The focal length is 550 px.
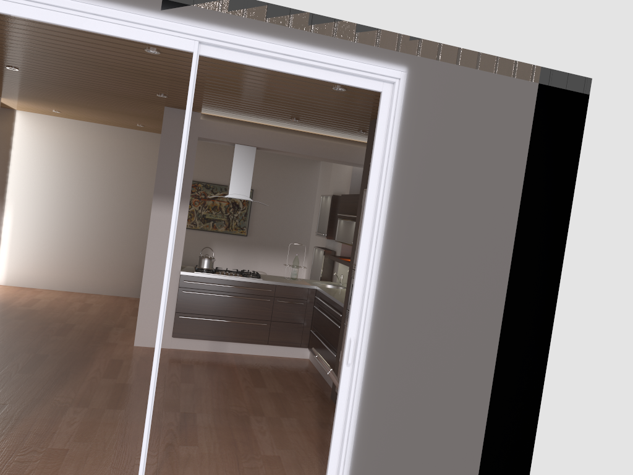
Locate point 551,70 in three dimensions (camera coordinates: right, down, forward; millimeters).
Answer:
(1413, -1001, 3293)

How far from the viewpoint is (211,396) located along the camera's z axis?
4.93m

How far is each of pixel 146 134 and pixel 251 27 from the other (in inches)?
254

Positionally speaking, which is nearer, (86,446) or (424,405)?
(424,405)

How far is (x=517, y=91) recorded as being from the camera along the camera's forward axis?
3.25 m

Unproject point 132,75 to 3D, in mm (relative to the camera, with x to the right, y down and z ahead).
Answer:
(-1566, -1382, 4667)

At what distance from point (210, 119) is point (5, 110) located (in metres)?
4.15

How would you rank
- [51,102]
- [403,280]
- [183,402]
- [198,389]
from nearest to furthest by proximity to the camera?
[403,280], [183,402], [198,389], [51,102]

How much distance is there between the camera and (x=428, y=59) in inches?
122

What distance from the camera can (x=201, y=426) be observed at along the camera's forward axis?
4.23 m

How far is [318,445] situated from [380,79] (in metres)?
2.73

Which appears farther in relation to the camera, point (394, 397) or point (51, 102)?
point (51, 102)

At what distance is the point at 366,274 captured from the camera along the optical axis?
3.15m

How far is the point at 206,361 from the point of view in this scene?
5.97 m

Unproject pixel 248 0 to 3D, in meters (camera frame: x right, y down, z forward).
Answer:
(-0.35, -1.23, 2.85)

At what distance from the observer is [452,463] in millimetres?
3320

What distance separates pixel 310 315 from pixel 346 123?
2.35m

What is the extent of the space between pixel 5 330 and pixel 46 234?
9.33 ft

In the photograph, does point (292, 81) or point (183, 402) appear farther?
point (183, 402)

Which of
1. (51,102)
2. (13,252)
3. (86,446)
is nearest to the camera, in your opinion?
(86,446)

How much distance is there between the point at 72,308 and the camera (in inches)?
299

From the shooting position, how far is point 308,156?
6.57 m

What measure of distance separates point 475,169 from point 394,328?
1.05 m
